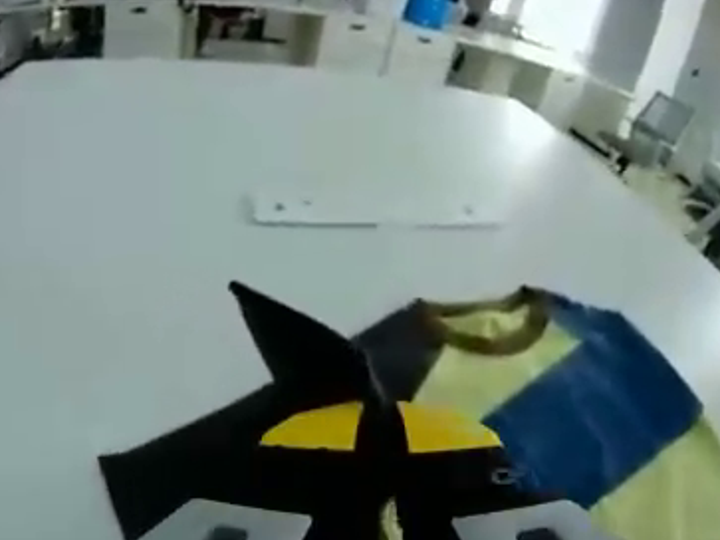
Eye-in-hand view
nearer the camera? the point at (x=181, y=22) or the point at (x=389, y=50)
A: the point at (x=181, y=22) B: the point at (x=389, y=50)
A
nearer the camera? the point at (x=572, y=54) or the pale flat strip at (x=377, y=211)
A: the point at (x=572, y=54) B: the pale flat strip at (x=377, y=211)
B
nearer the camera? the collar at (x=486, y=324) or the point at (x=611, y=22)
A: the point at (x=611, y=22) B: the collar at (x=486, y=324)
B
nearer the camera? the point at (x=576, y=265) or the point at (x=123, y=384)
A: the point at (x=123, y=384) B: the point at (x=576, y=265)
A
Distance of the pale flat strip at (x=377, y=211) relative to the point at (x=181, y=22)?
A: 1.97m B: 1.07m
A
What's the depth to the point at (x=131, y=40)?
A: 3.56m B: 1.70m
B
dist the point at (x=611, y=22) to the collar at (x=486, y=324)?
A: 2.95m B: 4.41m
B
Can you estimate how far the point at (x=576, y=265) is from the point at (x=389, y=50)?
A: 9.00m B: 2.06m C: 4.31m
B
